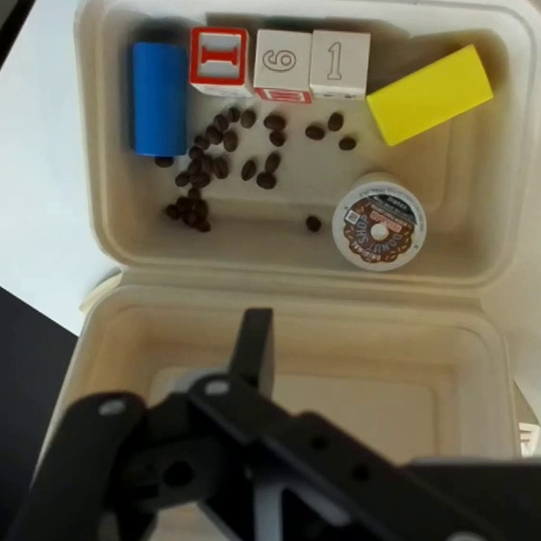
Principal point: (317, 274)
Give the position of the blue cylinder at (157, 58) in the camera frame (x right, y down, z forward), in inches.
Answer:
[-3.4, -4.6, 12.5]
